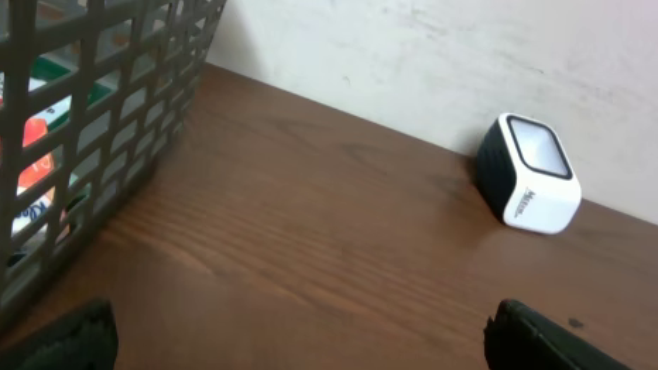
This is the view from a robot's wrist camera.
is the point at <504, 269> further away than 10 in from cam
yes

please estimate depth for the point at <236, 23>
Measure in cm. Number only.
58

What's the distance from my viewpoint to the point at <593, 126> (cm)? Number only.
62

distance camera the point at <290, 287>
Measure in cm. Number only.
34

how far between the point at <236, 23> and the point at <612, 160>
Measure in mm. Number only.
536

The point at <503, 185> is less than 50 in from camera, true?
yes

